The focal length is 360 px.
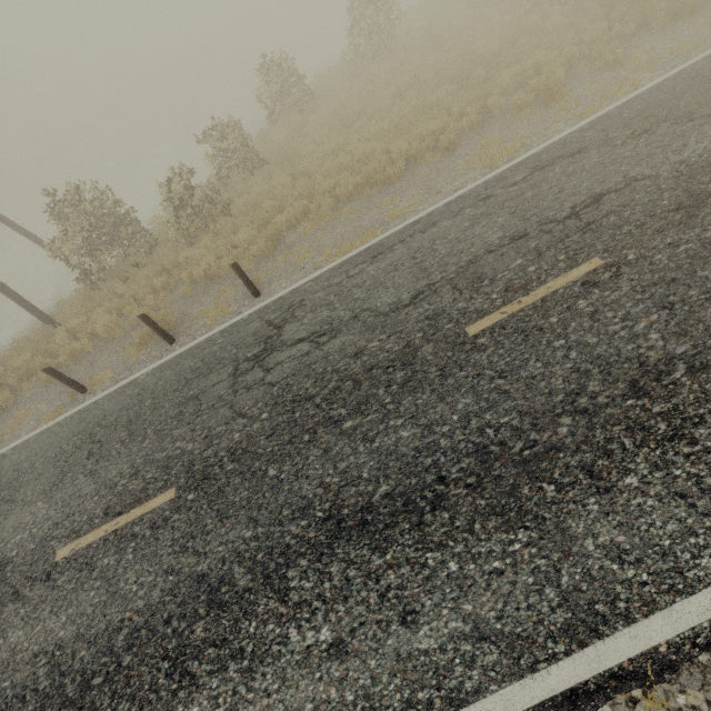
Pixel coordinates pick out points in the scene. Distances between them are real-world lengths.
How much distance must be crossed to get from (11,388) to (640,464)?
48.9ft

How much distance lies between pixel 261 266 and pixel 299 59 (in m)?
28.2

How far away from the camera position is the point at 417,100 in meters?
11.9

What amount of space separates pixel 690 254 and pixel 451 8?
2015 centimetres

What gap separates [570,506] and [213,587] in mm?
4311

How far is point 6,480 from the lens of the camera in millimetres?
7520

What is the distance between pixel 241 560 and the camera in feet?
14.9

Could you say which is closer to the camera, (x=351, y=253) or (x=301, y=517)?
(x=301, y=517)

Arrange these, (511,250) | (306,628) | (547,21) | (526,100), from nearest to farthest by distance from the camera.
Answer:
(306,628), (511,250), (526,100), (547,21)

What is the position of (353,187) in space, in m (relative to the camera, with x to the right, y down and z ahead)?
(-0.05, -4.65, 9.81)

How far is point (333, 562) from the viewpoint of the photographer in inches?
164

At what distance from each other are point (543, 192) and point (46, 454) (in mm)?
11407

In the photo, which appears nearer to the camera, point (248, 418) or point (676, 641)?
point (676, 641)

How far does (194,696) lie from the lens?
153 inches

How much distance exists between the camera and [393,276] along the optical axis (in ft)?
22.5

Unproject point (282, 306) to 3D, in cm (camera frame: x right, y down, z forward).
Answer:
(-158, -107, 770)

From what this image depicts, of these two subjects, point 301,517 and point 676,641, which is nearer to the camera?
point 676,641

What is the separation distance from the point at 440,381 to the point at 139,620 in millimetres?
5036

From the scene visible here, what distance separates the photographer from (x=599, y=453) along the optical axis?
3846 millimetres

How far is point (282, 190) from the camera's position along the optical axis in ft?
35.6

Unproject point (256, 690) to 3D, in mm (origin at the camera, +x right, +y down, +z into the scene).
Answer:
(-1040, 3504, 3719)

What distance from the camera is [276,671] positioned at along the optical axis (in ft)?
12.3

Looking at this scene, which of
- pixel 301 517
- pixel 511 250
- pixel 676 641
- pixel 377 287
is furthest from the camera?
pixel 377 287
